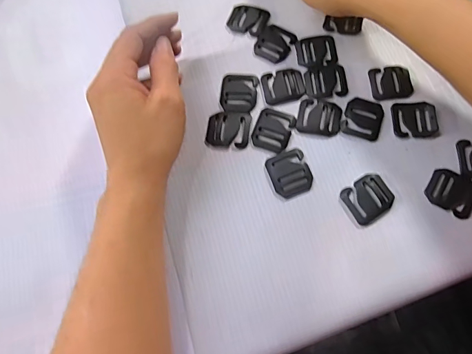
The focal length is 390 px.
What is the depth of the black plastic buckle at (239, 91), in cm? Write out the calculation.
Endpoints: (219, 95), (257, 95)
Physical span ≈ 3.2 cm
Span in the image = 257 - 219 = 38 px
Depth = focal length × physical span / span in the image = 390 × 3.2 / 38 = 32.8 cm
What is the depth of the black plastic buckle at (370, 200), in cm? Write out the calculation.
Endpoints: (348, 212), (387, 186)
Physical span ≈ 3.6 cm
Span in the image = √((387 - 348)² + (212 - 186)²) = 47 px
Depth = focal length × physical span / span in the image = 390 × 3.6 / 47 = 29.9 cm
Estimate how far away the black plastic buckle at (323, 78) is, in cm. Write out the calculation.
Endpoints: (304, 81), (346, 81)
Physical span ≈ 3.6 cm
Span in the image = 346 - 304 = 42 px
Depth = focal length × physical span / span in the image = 390 × 3.6 / 42 = 33.4 cm
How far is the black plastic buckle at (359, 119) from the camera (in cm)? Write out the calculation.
Endpoints: (343, 113), (381, 124)
Physical span ≈ 3.2 cm
Span in the image = √((381 - 343)² + (124 - 113)²) = 40 px
Depth = focal length × physical span / span in the image = 390 × 3.2 / 40 = 31.2 cm
